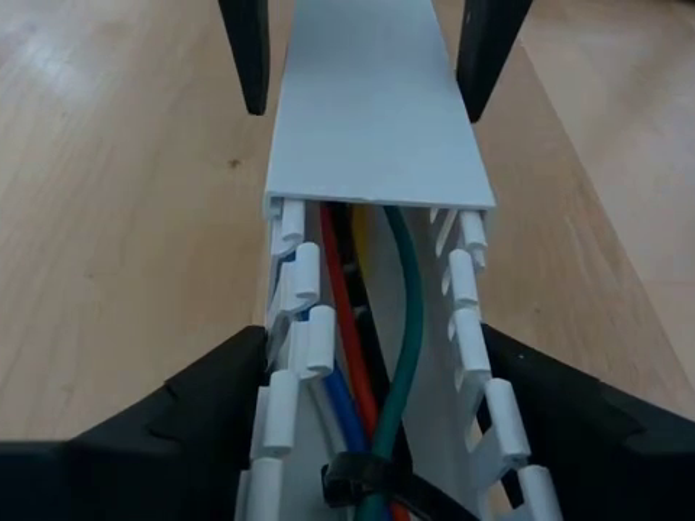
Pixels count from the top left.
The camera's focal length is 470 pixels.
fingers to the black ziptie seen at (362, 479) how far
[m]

0.03 m.

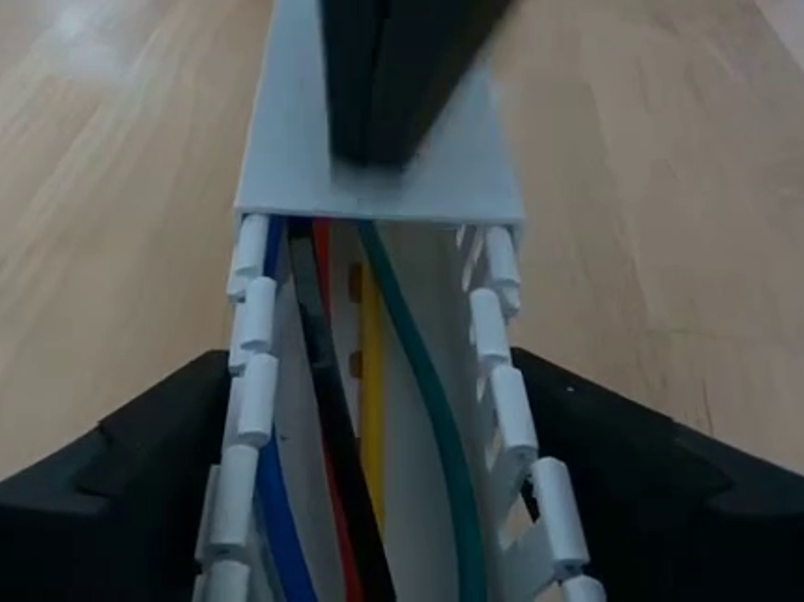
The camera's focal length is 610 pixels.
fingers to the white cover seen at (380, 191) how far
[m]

0.03 m.

